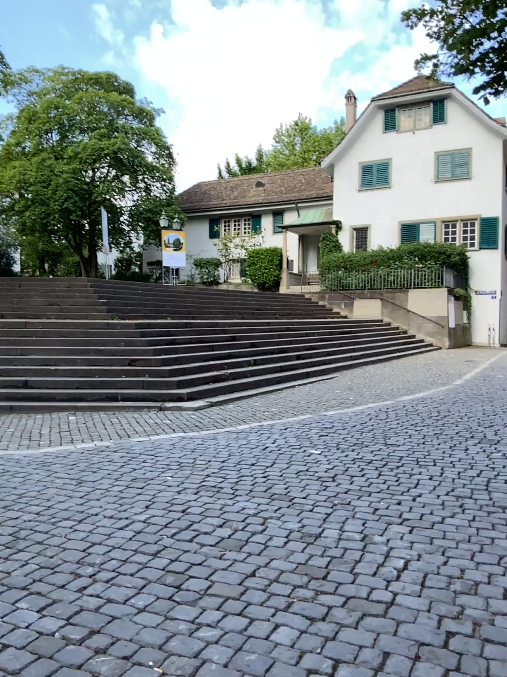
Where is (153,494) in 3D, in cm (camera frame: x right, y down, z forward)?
(-80, 125, 443)

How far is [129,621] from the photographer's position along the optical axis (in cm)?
259

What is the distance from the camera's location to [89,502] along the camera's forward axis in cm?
423

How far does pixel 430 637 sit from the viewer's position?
95.8 inches

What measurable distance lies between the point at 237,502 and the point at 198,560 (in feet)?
3.41

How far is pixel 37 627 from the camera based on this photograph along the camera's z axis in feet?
8.36

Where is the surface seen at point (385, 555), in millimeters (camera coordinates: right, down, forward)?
(757, 1263, 3236)

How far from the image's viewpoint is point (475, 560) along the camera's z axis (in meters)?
3.12

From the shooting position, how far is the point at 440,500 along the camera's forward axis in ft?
13.5

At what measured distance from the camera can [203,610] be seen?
8.73ft

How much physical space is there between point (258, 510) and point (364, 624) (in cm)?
155

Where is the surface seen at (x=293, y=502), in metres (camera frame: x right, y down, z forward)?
(0.29, 1.24, 4.20)

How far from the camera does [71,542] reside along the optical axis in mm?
3486

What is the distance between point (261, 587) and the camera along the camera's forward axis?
9.46ft
